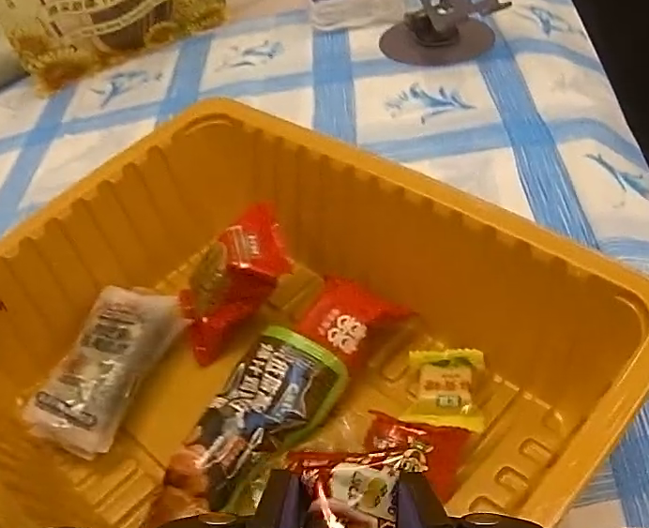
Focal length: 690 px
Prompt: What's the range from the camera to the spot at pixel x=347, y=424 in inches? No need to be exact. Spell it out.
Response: Eleven inches.

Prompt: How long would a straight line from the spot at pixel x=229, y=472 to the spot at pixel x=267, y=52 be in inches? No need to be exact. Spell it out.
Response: Fifteen inches.

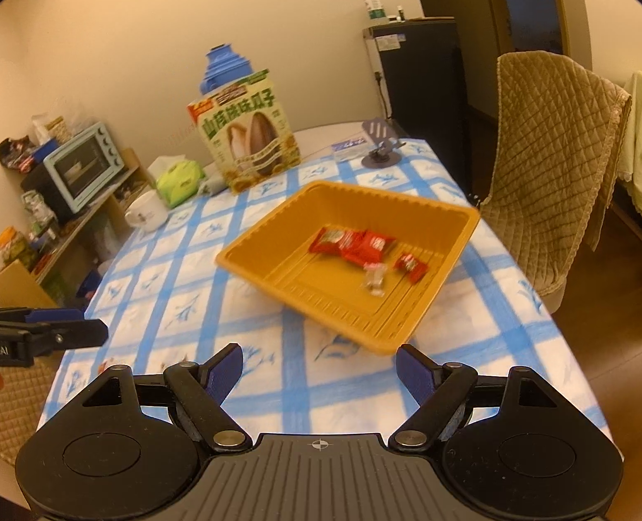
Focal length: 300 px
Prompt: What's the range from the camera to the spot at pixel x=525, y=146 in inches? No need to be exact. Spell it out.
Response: Twenty-seven inches.

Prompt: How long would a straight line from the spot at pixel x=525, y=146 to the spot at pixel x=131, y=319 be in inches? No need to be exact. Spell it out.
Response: Forty inches.

